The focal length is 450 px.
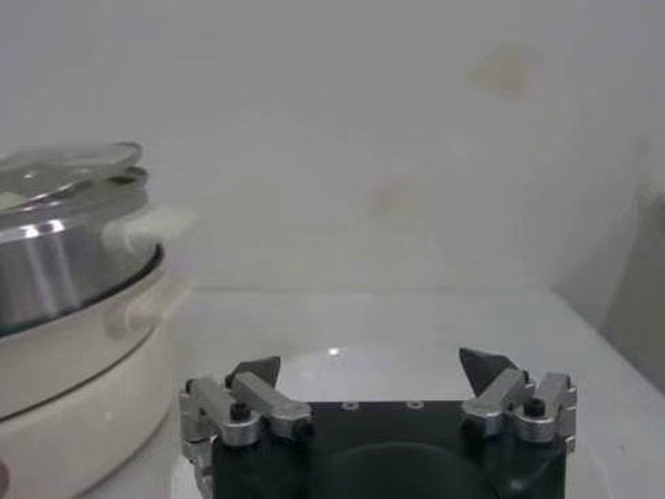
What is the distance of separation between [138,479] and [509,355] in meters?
0.392

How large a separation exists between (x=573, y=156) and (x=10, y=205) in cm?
64.0

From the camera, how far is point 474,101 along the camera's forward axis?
59.3 centimetres

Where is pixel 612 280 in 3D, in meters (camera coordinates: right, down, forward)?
(0.436, 0.047, 0.670)

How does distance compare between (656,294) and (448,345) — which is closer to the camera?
(448,345)

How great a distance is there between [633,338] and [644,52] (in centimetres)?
43.2

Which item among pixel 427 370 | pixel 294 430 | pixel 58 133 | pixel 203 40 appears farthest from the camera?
pixel 58 133

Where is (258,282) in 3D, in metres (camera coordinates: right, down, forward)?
(-0.113, 0.051, 0.688)

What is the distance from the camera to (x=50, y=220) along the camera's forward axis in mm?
286

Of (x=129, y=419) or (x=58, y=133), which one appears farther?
(x=58, y=133)

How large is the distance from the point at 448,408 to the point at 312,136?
510 mm

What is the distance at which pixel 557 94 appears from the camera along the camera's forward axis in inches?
23.11

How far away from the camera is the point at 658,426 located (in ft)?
1.264

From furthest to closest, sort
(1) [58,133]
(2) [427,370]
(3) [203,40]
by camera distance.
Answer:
(1) [58,133]
(3) [203,40]
(2) [427,370]

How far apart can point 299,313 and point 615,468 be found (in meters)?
0.397

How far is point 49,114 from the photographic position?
2.064 ft

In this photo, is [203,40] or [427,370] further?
[203,40]

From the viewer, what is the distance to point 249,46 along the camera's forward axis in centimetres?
58.2

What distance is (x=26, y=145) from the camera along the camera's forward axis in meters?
0.648

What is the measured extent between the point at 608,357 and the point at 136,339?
496 millimetres

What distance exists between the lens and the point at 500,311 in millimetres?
614

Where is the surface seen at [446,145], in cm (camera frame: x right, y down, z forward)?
(15.8, -14.3, 61.3)

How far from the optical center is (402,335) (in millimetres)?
555
